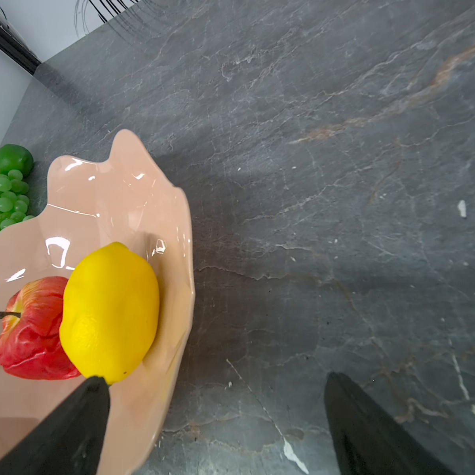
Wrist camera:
Operator: Moving the center of a region of interest from the glossy yellow lemon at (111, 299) over to the streaked red plastic apple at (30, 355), is the horizontal move to the left or right?
Robot: left
Operator: If an outpainting tool extended the scene outward past the streaked red plastic apple, away from the glossy yellow lemon, which border would grow, left or right?
Robot: left
Operator: Would pulling the wavy-rimmed peach-pink bowl at (111, 200) to the right bring it closer to the centre of the photo?
Robot: yes
